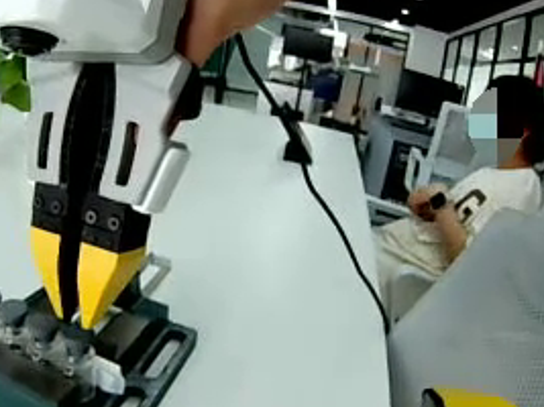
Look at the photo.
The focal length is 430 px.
- I'm trying to tell which is farther from the camera, the spot at (402, 371) or the spot at (306, 395).
- Probably the spot at (402, 371).
- I'm trying to tell which is farther from the camera, the spot at (66, 330) or the spot at (141, 379).
- Probably the spot at (141, 379).
- I'm trying to tell which is farther from the camera, the spot at (143, 346) or the spot at (147, 108).
- Probably the spot at (143, 346).
- How far from the camera would you say the spot at (272, 296) is? I need it in cm. Roughly is fine.
- It's roughly 42 cm from the lens.
- How far is it from the spot at (306, 395) over to the spot at (147, 108)? I need it in cm. Roughly is fine.
- Estimated: 23 cm.
